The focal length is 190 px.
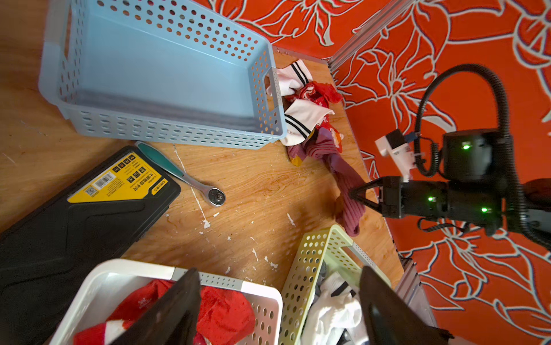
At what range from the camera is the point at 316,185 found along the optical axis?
0.49 meters

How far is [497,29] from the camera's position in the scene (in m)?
0.46

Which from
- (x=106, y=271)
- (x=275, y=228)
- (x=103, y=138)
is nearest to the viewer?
(x=106, y=271)

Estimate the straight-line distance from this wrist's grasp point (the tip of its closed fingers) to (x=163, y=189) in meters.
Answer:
0.23

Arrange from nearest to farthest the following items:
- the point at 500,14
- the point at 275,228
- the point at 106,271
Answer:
the point at 106,271 < the point at 275,228 < the point at 500,14

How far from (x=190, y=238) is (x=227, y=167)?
0.412ft

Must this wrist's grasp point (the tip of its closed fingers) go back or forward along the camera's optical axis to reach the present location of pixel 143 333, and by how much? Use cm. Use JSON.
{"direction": "back", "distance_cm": 3.6}

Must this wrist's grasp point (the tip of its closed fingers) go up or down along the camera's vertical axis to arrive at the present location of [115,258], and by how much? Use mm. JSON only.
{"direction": "down", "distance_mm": 45}

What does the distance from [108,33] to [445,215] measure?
0.59 meters

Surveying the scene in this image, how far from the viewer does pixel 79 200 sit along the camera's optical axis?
21.2 cm

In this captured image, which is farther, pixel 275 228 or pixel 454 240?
pixel 454 240

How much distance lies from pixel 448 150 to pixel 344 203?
206 mm

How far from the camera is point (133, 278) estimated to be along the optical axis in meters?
0.23

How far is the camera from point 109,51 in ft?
0.95

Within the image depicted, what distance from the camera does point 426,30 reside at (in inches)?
21.72

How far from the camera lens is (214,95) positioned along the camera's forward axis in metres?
0.38

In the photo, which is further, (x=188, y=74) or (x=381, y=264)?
(x=381, y=264)

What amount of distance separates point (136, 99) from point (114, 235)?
18.6 centimetres

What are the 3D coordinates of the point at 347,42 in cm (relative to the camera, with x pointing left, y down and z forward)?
(-24.4, -41.3, 68.9)

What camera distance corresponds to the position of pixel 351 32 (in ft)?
2.13

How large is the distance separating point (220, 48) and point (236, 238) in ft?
1.12

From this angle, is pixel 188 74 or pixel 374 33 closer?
pixel 188 74

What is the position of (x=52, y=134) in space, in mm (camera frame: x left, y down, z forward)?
(272, -36, 232)

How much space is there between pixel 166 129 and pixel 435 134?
694 millimetres

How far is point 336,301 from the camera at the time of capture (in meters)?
0.33

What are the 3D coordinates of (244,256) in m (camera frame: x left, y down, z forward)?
(0.058, 0.142, 0.326)

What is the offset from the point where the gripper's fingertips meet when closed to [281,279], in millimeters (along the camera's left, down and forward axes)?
(-6, 144, 262)
